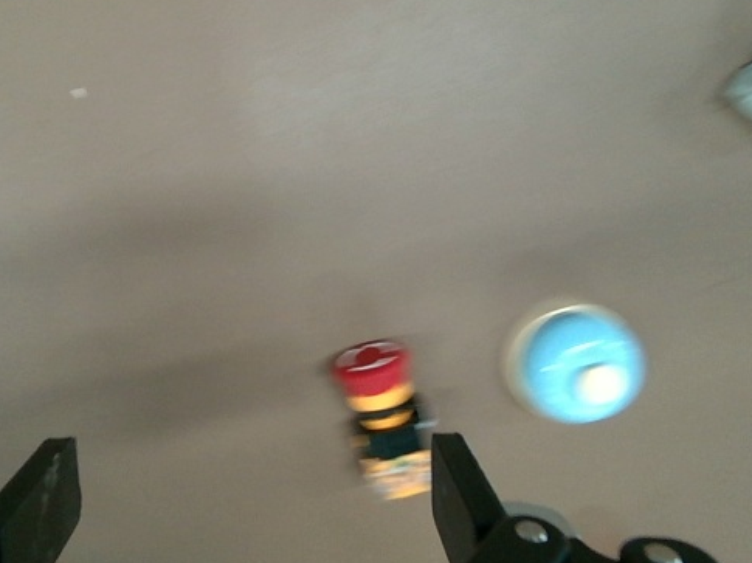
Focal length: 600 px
- the depth at the red-capped button at (369, 368)? (Unit: millimeters) Digits only.
= 302
- How wide do my fingers need to spread to hold the red-capped button at (369, 368)? (Unit: millimeters) Digits only.
= 38
